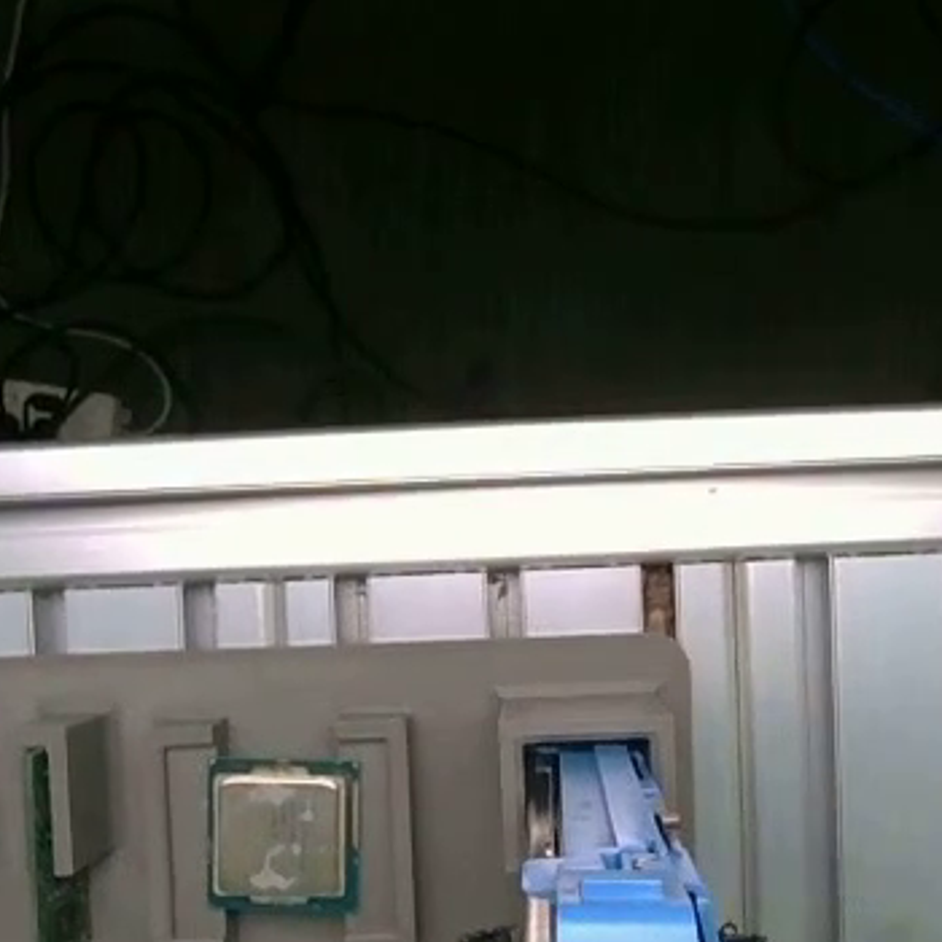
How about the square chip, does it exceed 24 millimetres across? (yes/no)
Yes.

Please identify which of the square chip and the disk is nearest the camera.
The disk.

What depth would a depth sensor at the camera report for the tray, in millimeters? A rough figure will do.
267 millimetres.

